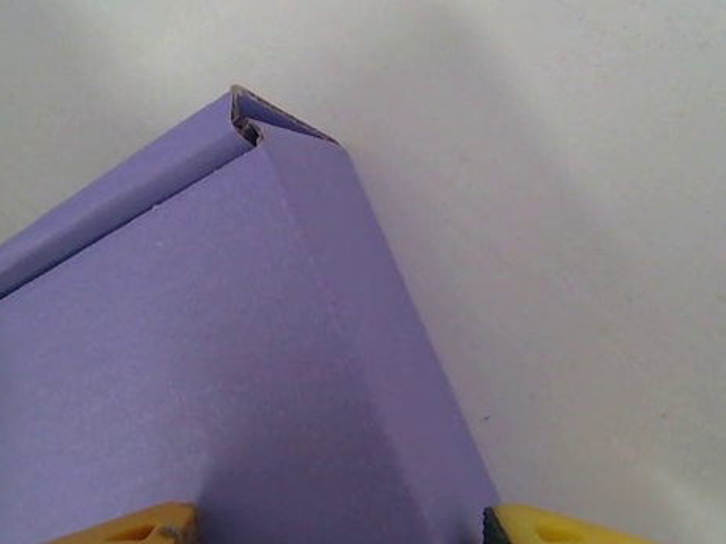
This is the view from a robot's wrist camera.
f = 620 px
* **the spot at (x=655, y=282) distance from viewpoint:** 10 centimeters
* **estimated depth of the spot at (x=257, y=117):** 9 centimeters
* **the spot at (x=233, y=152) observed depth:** 8 centimeters
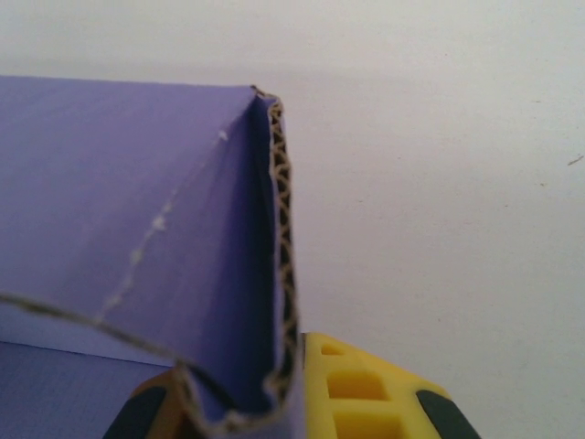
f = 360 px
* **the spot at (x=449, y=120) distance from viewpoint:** 16 centimeters
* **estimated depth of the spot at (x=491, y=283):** 14 centimeters
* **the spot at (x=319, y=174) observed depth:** 15 centimeters
